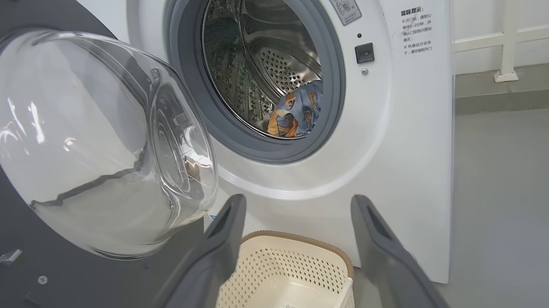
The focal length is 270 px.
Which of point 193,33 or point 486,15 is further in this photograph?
point 486,15

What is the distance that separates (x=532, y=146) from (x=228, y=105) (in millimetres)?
840

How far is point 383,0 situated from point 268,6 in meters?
0.429

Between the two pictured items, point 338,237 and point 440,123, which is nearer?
point 440,123

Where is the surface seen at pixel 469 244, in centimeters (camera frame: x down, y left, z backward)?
(18.7, -40.2, -51.4)

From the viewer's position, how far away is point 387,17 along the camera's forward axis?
27.2 centimetres

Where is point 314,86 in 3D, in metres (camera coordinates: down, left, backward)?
(-0.128, -0.076, -0.507)

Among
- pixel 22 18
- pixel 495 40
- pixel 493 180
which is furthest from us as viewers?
pixel 495 40

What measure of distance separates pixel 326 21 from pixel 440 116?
0.574 ft

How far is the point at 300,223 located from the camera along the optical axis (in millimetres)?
545

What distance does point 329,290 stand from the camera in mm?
529

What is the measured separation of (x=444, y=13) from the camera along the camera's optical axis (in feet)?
0.809

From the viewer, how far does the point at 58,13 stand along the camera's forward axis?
1.032 feet

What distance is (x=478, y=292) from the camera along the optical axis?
17.07 inches

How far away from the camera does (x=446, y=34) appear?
255 mm

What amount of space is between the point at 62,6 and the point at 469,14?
1.117 metres

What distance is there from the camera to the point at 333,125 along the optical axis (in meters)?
0.400

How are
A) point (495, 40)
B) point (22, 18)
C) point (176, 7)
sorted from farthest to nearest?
point (495, 40) → point (176, 7) → point (22, 18)

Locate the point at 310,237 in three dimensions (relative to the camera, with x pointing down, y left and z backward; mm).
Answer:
(179, -76, -556)

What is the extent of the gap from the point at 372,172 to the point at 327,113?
0.111 m

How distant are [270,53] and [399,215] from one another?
0.515 m

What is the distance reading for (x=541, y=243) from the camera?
46.3cm
